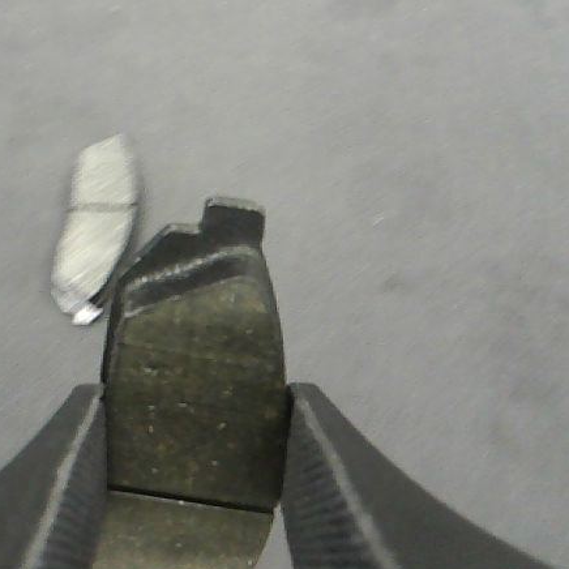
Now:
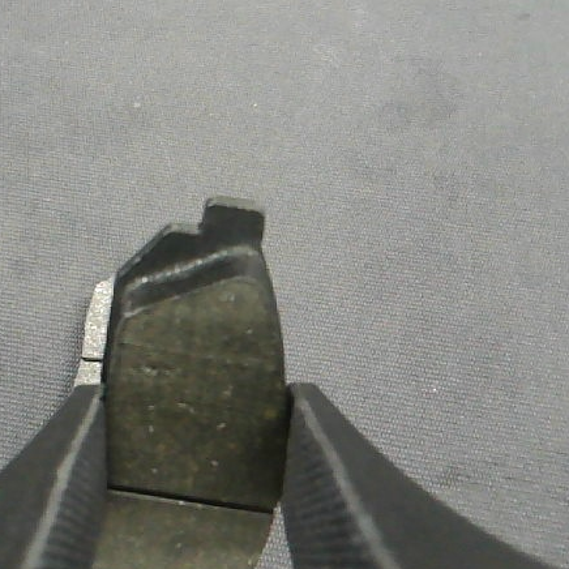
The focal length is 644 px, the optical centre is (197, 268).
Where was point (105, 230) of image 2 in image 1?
[85, 109]
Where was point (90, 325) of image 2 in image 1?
[76, 178]
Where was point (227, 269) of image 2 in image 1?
moved
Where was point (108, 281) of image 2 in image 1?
[91, 144]
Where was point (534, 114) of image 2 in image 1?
[461, 1]
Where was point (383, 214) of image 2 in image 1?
[330, 86]
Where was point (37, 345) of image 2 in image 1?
[30, 201]
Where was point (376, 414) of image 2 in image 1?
[325, 240]
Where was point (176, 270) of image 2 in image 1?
moved
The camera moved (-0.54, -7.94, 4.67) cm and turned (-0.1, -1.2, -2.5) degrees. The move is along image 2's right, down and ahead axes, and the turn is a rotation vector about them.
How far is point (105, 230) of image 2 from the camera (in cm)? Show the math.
In image 1: (85, 109)
Lens distortion: small
Corrected for the turn = (85, 109) rotated by (0.1, 1.2, 2.5) degrees = (106, 104)
Shift in y = 104 - 230 = -126 px
Pixels from centre = 104 - 268 = -164 px
Depth = (focal length * move down - pixels from centre * move ahead) / shift = (644 * (-7.94) - (-164) * 4.67) / (-126) = (-5113.36 - (-765.88)) / (-126) = -4347.48 / (-126) = 34.5 cm
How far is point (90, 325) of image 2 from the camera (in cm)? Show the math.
In image 1: (76, 178)
Lens distortion: small
Corrected for the turn = (76, 178) rotated by (0.1, 1.2, 2.5) degrees = (94, 172)
Shift in y = 172 - 325 = -153 px
Pixels from centre = 172 - 268 = -96 px
Depth = (focal length * move down - pixels from centre * move ahead) / shift = (644 * (-7.94) - (-96) * 4.67) / (-153) = (-5113.36 - (-448.32)) / (-153) = -4665.04 / (-153) = 30.5 cm
